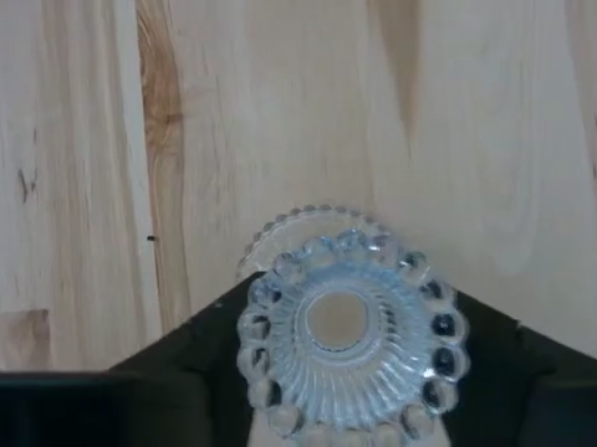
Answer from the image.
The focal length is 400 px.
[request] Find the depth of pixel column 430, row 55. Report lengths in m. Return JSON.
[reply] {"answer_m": 0.168}
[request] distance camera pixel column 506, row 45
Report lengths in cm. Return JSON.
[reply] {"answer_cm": 16.9}
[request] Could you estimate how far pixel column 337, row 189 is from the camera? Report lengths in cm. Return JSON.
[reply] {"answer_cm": 16.2}
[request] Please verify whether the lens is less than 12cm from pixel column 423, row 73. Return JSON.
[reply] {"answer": false}
